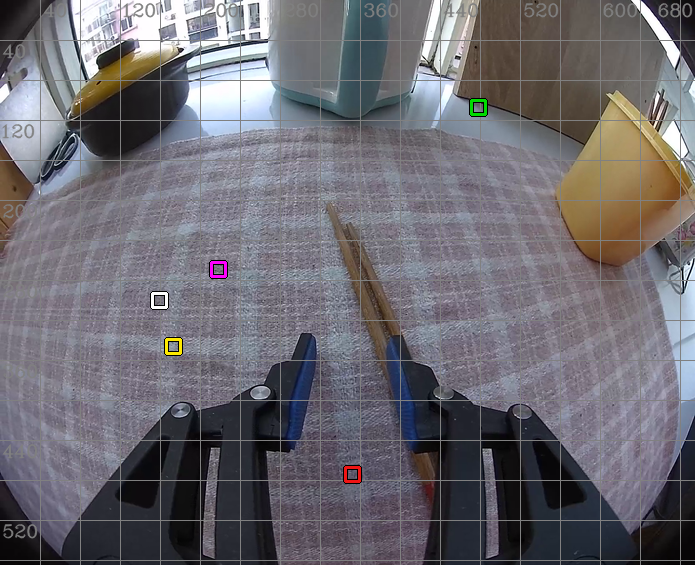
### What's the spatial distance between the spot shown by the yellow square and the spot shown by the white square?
3.1 cm

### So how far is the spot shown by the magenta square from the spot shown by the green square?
36.8 cm

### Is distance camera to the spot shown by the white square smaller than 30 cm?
Yes

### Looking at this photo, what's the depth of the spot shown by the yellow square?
11.9 cm

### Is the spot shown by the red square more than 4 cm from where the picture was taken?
Yes

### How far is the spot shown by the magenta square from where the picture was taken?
14.2 cm

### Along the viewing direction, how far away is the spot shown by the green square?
28.4 cm

